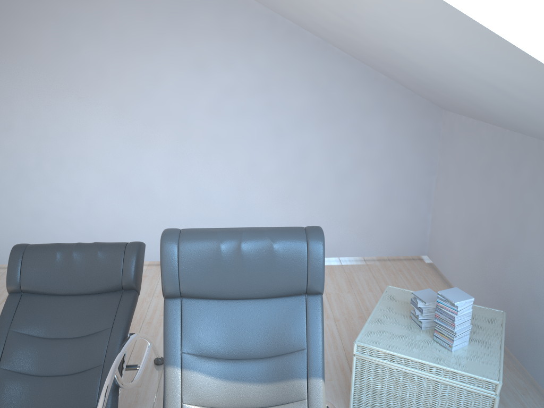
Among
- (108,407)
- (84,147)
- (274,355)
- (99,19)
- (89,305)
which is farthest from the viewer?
(84,147)

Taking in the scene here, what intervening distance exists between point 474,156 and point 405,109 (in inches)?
32.9

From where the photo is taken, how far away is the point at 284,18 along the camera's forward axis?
4004 mm

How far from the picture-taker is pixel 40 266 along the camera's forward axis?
8.73 feet

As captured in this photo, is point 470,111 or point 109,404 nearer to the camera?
point 109,404

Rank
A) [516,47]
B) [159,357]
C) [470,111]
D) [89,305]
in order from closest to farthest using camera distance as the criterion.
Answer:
[516,47] → [89,305] → [159,357] → [470,111]

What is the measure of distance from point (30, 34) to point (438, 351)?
3.92 m

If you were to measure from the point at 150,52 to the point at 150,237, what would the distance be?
171cm

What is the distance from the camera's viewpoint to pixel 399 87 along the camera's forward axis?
13.9 feet

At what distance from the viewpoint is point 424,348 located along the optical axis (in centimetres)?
253

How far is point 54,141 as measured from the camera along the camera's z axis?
13.9 feet

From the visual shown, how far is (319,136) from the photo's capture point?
14.2ft

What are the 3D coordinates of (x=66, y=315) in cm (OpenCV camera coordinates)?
(-112, 61, 257)

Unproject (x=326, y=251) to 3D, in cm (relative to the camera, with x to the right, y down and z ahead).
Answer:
(54, 47, 470)

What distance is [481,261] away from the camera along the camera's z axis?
12.0ft

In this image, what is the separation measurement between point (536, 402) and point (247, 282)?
205cm

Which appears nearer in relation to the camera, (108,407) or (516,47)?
(516,47)

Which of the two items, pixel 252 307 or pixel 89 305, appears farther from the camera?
pixel 89 305

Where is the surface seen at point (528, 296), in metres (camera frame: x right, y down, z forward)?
(1.66, 0.60, 3.05)

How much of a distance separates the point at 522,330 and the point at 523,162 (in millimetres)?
1105

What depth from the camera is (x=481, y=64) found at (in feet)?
5.92

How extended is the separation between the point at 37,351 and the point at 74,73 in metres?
2.53

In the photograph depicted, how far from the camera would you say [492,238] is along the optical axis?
3487 millimetres
